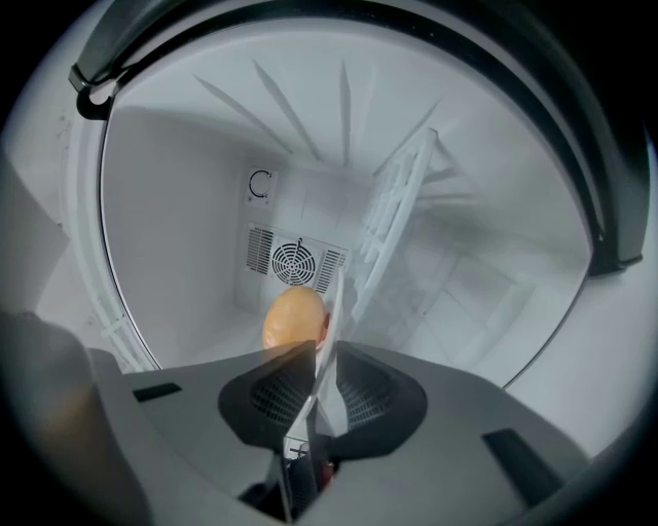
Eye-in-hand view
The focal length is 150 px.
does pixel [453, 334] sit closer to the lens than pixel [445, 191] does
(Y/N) N
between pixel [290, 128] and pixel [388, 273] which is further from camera pixel [388, 273]
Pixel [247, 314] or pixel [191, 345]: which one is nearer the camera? pixel [191, 345]
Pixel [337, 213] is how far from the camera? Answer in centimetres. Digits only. 23.8
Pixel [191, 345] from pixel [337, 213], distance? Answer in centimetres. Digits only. 35.1
